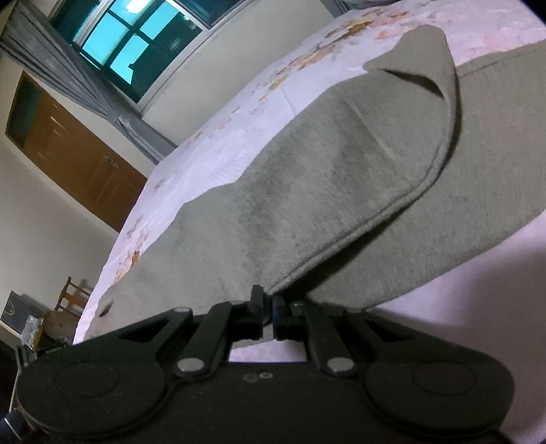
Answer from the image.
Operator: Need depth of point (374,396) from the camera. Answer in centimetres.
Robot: Maybe 4.3 cm.
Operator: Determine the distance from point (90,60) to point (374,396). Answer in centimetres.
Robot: Around 250.5 cm.
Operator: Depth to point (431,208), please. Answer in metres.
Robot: Maybe 0.111 m.
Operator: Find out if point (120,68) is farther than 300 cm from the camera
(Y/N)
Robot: N
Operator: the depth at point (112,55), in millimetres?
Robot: 1369 mm or so.
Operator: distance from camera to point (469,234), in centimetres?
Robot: It's roughly 9.4 cm from the lens.
